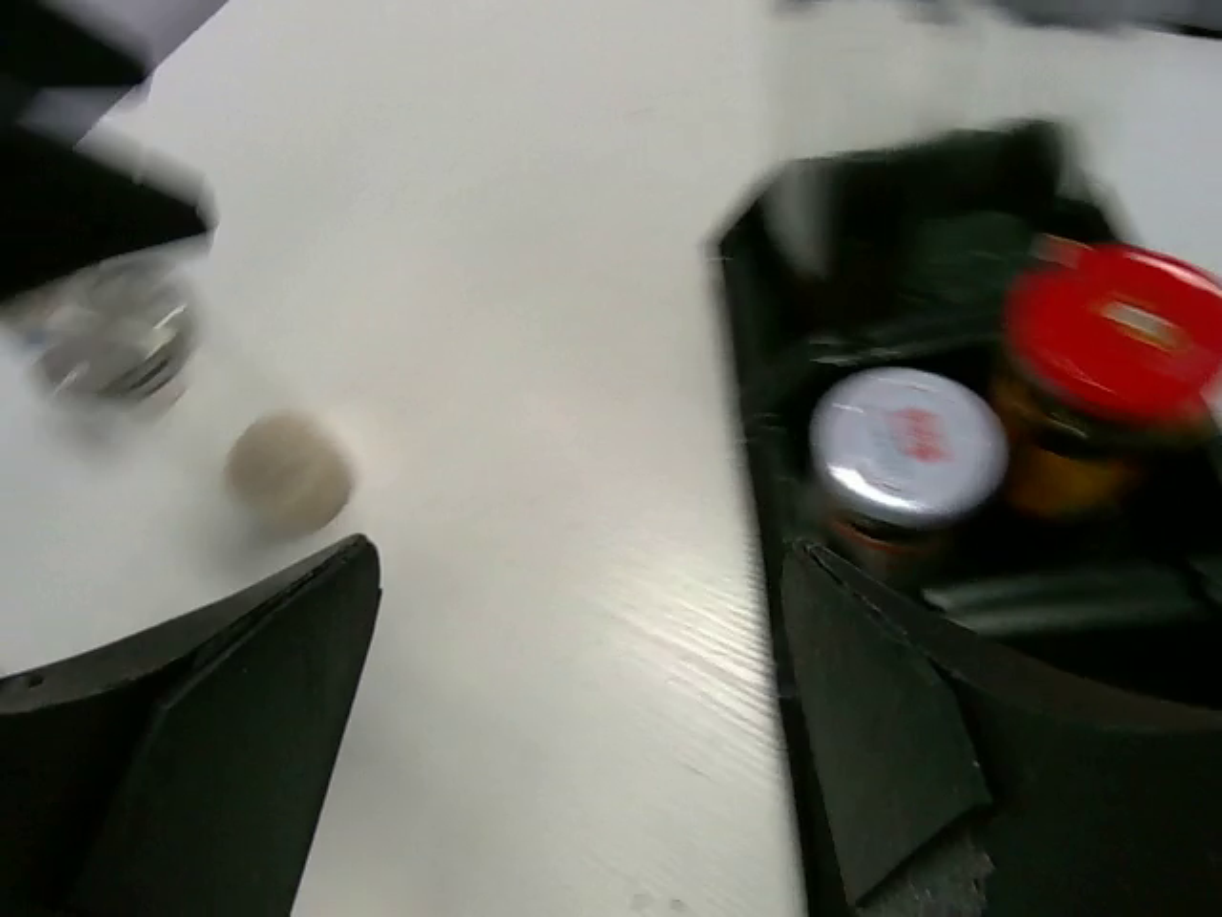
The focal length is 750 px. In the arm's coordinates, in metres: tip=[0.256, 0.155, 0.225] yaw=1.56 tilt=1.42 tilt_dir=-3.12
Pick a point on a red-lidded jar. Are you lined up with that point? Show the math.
Red-lidded jar: at (1114, 335)
Spot straight below the gripper: (694, 745)
Gap right in the image ≈ 0.150 m
Gap up in the image ≈ 0.092 m
Image right, in the arm's axes = (cos(yaw), sin(yaw)) = (cos(1.56), sin(1.56)) = (0.011, 1.000)
Image up, in the arm's axes = (-sin(yaw), cos(yaw)) = (-1.000, 0.011)
Move = gap right · image right + gap up · image up = 0.150 · (0.011, 1.000) + 0.092 · (-1.000, 0.011) = (-0.090, 0.151) m
Goal = tip + move = (0.256, 0.155) + (-0.090, 0.151) = (0.166, 0.306) m
Length of the move = √((-0.090)² + 0.151²) = 0.176 m
Lined up (within 0.02 m)? 0.176 ≥ 0.02, so no
